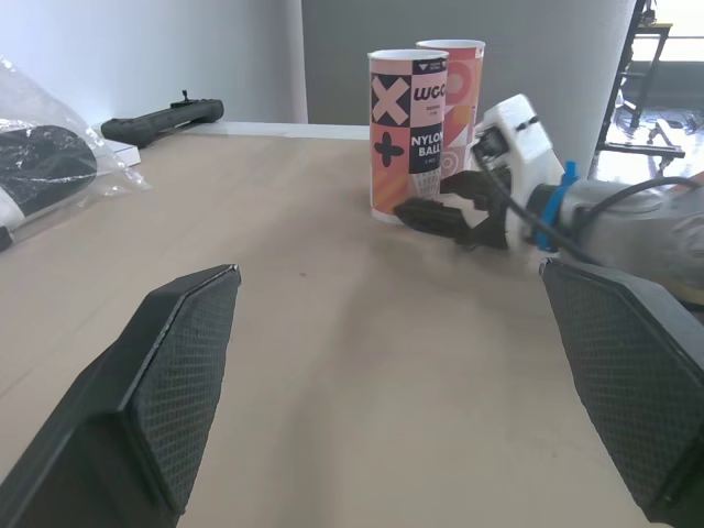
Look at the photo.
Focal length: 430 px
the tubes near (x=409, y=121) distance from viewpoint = 39 centimeters
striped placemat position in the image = Not visible
